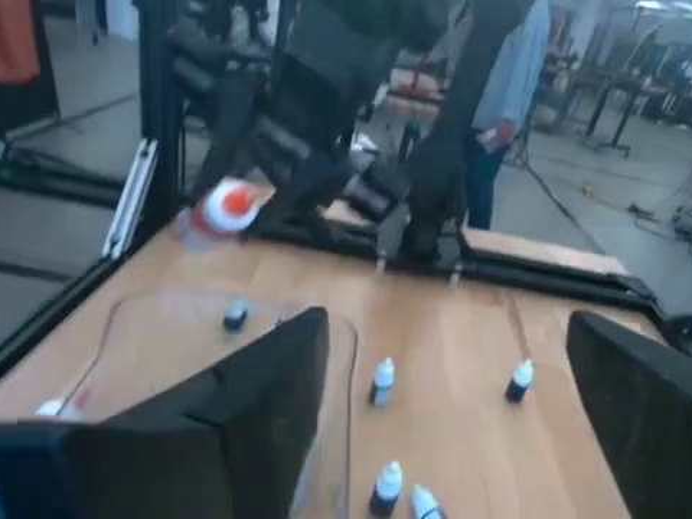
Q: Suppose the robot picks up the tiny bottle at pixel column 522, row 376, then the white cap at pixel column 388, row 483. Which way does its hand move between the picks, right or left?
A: left
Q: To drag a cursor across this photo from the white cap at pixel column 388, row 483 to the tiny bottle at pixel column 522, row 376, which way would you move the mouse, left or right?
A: right
